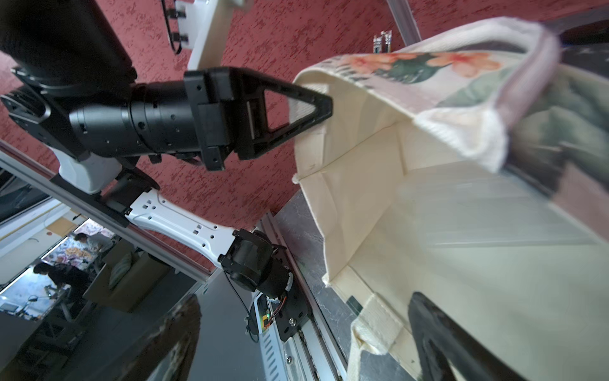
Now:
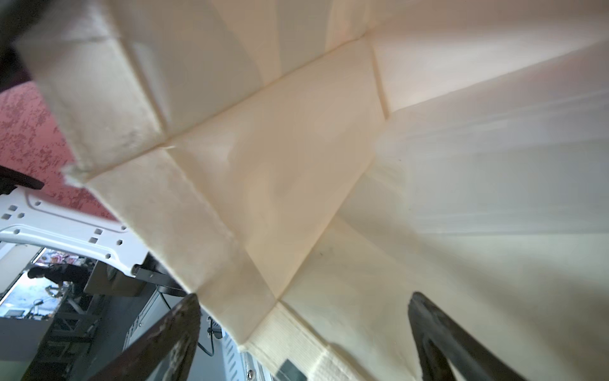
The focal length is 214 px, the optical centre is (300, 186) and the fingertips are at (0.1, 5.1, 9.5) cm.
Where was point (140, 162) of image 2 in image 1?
[313, 176]
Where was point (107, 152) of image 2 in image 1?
[305, 170]
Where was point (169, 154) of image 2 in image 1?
[321, 175]
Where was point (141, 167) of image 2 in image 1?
[314, 178]
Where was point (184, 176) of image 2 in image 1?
[325, 185]
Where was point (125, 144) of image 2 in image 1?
[311, 168]
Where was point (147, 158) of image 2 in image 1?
[315, 175]
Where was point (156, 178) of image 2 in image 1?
[318, 183]
